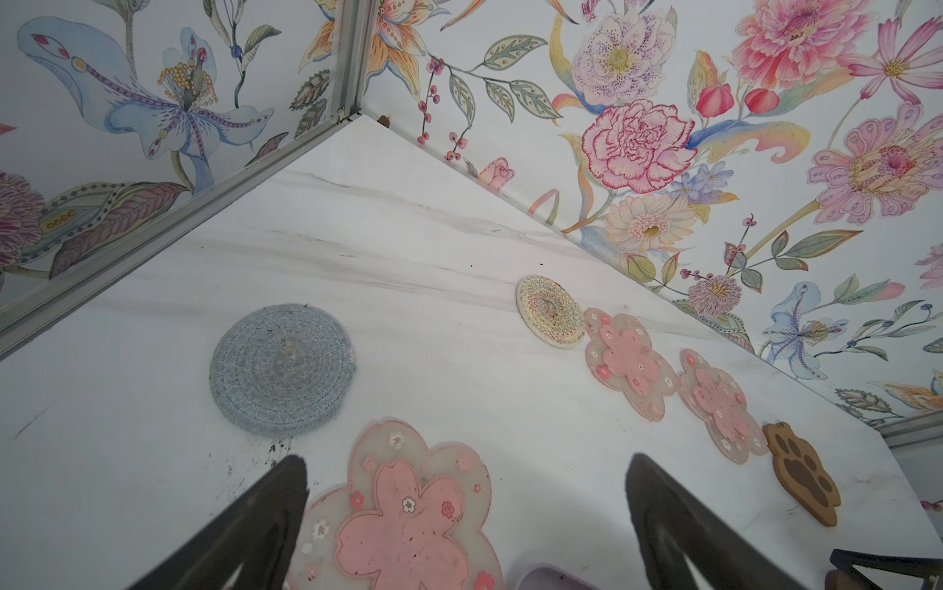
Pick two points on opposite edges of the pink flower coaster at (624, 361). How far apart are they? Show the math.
True span ≈ 14.4 cm
Edge pixels: (586, 324), (671, 394)
Apparent span = √((671 - 586)² + (394 - 324)²) = 110 px
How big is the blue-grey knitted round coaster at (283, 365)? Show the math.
True span ≈ 10.5 cm
Edge pixels: (218, 344), (345, 393)
Apparent span = √((345 - 218)² + (393 - 344)²) = 136 px
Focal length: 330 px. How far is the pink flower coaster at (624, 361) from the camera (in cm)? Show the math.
Depth = focal length × true span / apparent span = 330 × 14.4 / 110 = 43.2 cm
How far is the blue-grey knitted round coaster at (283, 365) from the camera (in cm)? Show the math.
Depth = focal length × true span / apparent span = 330 × 10.5 / 136 = 25.5 cm
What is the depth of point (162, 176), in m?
0.34
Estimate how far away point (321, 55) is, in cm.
47.4
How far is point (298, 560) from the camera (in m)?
0.21
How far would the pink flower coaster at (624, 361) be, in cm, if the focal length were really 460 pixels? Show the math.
Depth = focal length × true span / apparent span = 460 × 14.4 / 110 = 60.2 cm
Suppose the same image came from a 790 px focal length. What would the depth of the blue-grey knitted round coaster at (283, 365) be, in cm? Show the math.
Depth = focal length × true span / apparent span = 790 × 10.5 / 136 = 61.0 cm
